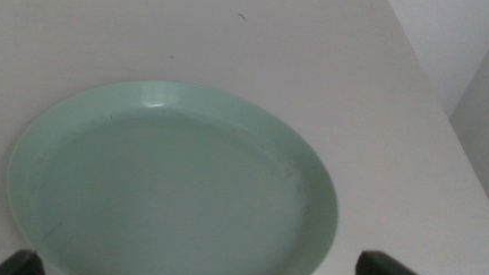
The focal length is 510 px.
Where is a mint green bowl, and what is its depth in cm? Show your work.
Location: (171, 188)
Edges: (9, 197), (335, 197)
Size in the image = 335 - 9 = 326 px
Actual size ≈ 18.9 cm
Distance from the camera = focal length * actual size / size in the image = 510 * 18.9 / 326 = 29.6 cm
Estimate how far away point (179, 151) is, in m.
0.342
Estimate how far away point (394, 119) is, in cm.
41.4
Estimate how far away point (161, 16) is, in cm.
48.3
